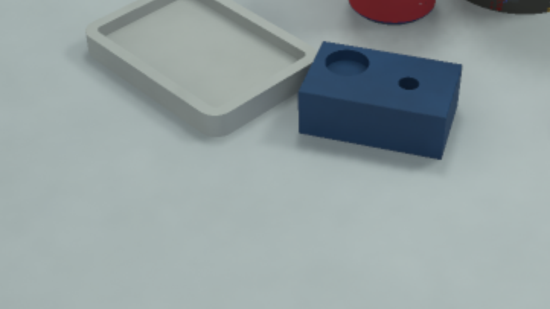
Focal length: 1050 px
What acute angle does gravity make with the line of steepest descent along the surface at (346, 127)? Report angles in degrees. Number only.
0
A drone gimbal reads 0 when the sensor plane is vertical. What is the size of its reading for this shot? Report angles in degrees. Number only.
41
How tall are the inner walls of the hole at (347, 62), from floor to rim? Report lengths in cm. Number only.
0.8
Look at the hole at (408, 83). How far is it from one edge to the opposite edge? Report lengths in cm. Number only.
1.4
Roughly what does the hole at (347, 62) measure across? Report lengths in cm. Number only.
2.9
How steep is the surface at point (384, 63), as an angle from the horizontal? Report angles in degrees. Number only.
0
